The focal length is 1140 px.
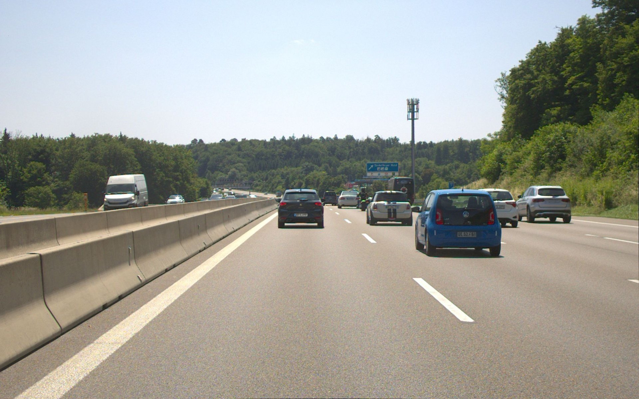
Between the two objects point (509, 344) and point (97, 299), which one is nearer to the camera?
point (509, 344)

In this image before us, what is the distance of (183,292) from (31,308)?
5.78 m

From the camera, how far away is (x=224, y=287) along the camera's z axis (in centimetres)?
1697

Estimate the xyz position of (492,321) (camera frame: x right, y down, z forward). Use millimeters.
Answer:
(1982, 1419, 12881)

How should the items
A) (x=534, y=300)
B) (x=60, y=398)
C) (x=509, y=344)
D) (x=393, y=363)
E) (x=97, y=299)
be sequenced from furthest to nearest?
1. (x=534, y=300)
2. (x=97, y=299)
3. (x=509, y=344)
4. (x=393, y=363)
5. (x=60, y=398)

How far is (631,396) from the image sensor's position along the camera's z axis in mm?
8260

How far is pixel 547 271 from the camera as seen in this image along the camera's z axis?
20.4 m

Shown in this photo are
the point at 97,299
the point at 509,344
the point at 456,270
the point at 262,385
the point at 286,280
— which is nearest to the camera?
the point at 262,385

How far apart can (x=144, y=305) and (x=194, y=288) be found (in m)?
2.41

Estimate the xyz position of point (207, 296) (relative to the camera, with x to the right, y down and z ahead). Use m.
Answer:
(-1.51, 1.38, 15.67)

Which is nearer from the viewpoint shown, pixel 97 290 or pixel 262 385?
pixel 262 385

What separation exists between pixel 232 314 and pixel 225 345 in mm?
2733

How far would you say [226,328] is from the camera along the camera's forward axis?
12211 millimetres

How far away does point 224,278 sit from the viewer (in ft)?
60.9

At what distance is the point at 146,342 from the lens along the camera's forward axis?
36.2 feet

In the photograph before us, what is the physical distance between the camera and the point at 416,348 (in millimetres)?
10825

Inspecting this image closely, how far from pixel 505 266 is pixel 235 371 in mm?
12877

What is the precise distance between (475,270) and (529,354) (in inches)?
400

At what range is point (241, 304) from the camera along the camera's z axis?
14.6 m

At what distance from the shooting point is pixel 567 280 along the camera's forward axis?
1867 cm

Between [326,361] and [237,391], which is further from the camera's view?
[326,361]

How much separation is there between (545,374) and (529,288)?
26.4 ft

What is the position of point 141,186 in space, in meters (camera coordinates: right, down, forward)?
(-11.46, -0.58, 74.48)
